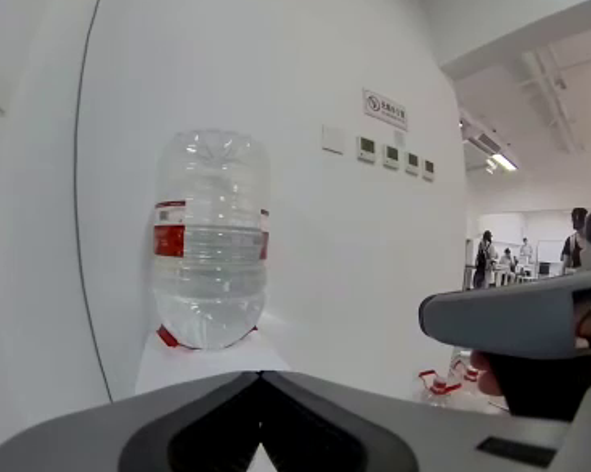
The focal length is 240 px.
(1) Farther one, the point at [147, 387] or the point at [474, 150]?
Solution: The point at [474, 150].
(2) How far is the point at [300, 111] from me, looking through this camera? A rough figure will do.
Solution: 789mm.
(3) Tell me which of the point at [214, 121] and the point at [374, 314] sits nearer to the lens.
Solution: The point at [214, 121].
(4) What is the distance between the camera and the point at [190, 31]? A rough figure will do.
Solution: 600mm.
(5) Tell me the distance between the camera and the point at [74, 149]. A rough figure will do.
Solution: 459mm.
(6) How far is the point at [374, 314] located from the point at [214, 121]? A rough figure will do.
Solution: 906mm.
